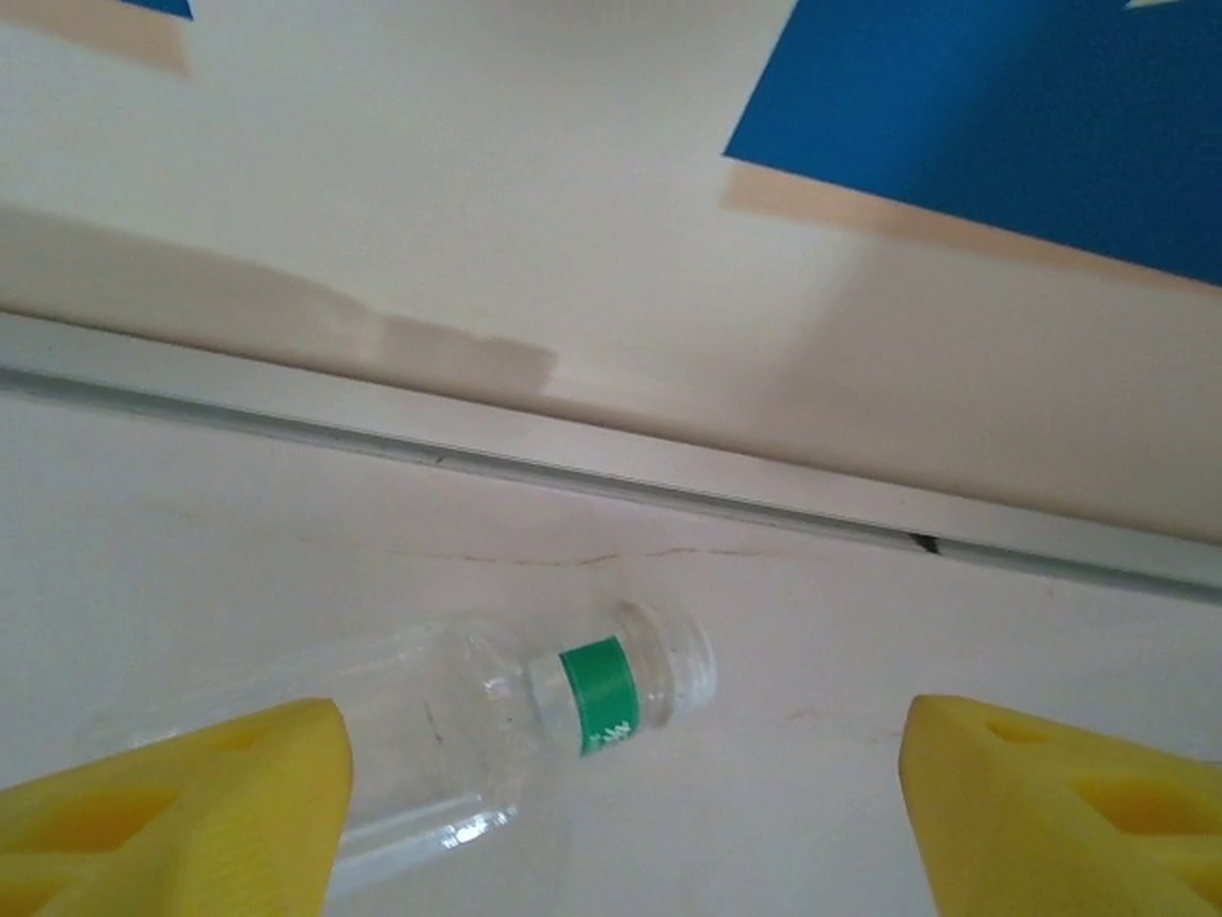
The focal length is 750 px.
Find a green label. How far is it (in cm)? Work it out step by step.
Location: (596, 667)
Edges: (591, 644), (614, 744)
Apparent size = √((614 − 591)² + (744 − 644)²) = 103 px
Actual size ≈ 2.9 cm
Depth = focal length × actual size / apparent size = 750 × 2.9 / 103 = 21.1 cm
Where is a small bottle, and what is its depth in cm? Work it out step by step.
Location: (461, 717)
Edges: (379, 643), (450, 847)
Apparent size = √((450 − 379)² + (847 − 643)²) = 216 px
Actual size ≈ 6.6 cm
Depth = focal length × actual size / apparent size = 750 × 6.6 / 216 = 22.9 cm
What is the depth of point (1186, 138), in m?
0.165
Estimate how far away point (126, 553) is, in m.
0.236
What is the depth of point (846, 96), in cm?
16.4
